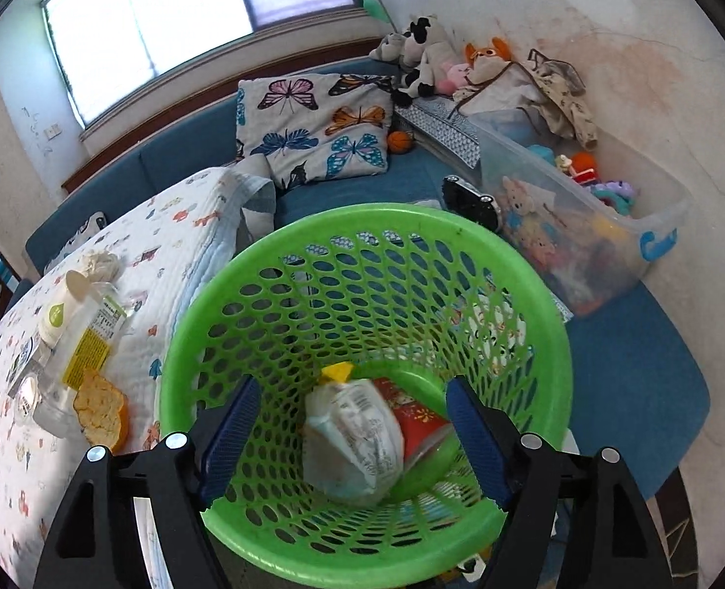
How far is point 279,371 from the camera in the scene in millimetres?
305

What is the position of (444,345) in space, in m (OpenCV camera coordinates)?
(0.089, 0.056, 0.319)

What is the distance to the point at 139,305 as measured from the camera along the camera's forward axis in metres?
0.251

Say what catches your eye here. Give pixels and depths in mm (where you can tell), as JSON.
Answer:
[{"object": "yellow label", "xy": [87, 357]}, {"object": "red printed packet", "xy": [420, 421], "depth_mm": 292}, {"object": "crumpled whitish printed wrapper", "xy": [356, 438], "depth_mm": 275}]

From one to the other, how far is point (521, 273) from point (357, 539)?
0.650ft

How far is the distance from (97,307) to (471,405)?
1.010 ft

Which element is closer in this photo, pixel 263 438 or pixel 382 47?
pixel 263 438

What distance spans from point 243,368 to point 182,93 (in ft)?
6.277

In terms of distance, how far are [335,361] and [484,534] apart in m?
0.293

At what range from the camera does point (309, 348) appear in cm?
33.4

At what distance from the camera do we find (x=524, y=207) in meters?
0.504

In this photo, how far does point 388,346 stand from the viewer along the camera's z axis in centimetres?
37.8

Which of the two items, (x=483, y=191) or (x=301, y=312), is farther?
(x=483, y=191)

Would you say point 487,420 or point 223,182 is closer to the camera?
point 487,420

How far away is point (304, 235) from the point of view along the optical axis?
25.4 cm

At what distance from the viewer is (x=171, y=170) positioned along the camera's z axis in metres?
1.016

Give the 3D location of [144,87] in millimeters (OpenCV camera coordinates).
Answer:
(-1324, -1288, 1167)

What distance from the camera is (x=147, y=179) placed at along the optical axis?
3.289ft
